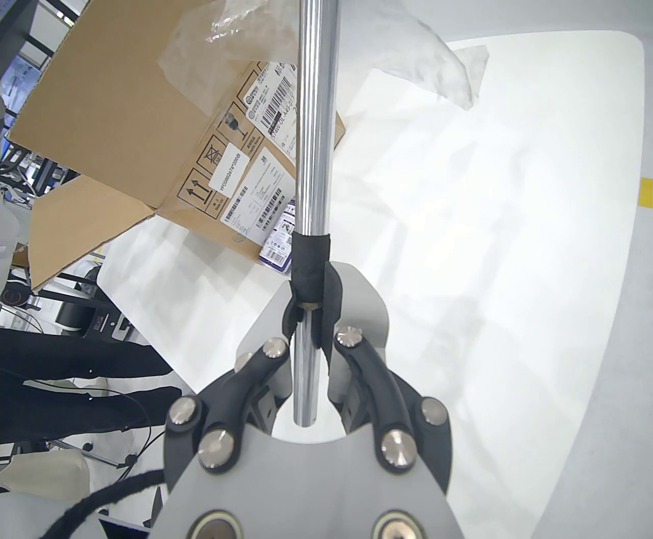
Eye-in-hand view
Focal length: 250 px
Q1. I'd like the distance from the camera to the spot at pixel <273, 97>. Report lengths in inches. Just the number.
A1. 10.8

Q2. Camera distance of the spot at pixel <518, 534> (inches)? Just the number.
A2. 6.5

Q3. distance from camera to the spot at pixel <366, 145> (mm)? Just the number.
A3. 337

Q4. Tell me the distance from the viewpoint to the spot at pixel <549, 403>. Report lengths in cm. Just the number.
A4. 17.9

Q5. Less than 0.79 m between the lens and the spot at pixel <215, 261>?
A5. Yes.

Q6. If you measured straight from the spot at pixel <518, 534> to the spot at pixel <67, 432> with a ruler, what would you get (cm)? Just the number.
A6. 108.0

